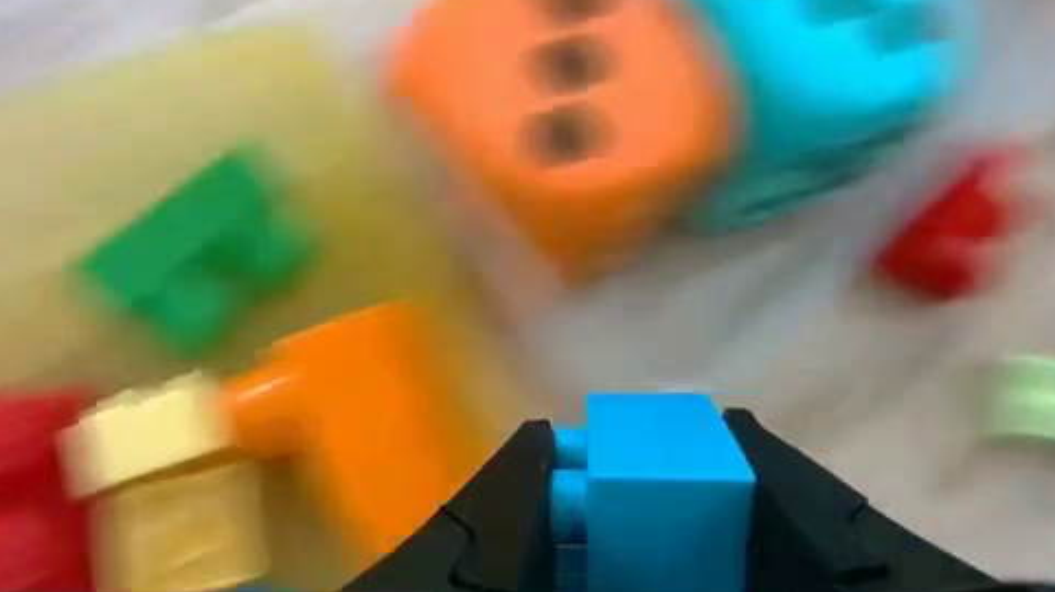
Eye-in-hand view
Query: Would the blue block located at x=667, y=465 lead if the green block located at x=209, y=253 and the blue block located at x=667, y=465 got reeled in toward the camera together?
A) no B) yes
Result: B
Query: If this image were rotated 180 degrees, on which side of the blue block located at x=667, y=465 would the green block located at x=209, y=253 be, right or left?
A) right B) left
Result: A
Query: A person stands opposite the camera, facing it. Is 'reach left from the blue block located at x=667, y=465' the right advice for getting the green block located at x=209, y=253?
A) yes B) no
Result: B
